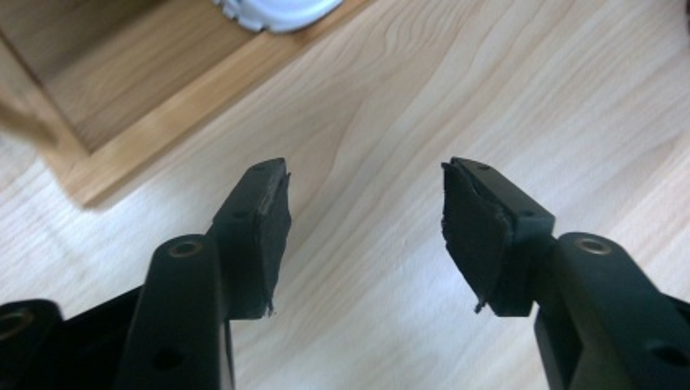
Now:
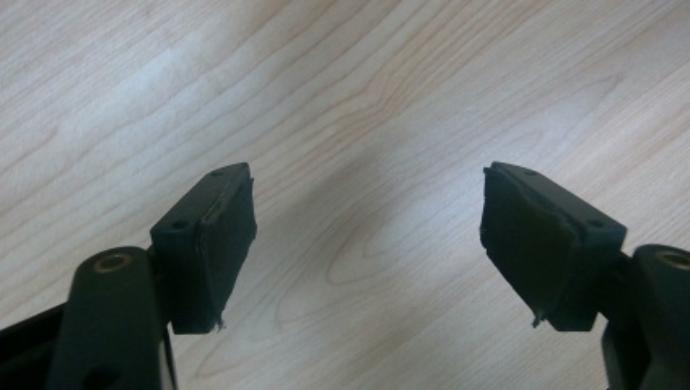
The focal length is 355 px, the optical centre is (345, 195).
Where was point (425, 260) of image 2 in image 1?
out of view
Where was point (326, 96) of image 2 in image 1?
[235, 339]
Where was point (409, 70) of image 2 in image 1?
[309, 309]
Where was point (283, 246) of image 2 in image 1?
out of view
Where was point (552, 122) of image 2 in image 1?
[445, 344]
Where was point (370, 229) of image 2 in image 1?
out of view
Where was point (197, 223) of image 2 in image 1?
on the gripper
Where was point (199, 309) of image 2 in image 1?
on the gripper
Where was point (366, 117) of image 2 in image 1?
[272, 356]
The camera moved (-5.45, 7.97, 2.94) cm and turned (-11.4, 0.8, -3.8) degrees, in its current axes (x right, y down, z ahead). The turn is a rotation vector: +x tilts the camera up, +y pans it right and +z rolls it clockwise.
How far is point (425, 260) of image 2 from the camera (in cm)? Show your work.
In image 1: out of view, so can't triangulate
Estimated depth ≈ 17.0 cm
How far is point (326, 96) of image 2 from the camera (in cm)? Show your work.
In image 1: (235, 339)
Lens distortion: small
Without the rotation = (235, 339) rotated by (11.4, -0.8, 3.8) degrees = (229, 255)
Disparity in y = 255 − 96 = 159 px
Pixels from centre = 255 − 195 = 60 px
Depth = (focal length × move down − pixels from centre × move ahead) / disparity = (355 × 7.97 − 60 × 2.94) / 159 = (2829.35 − 176.4) / 159 = 2652.95 / 159 = 16.7 cm
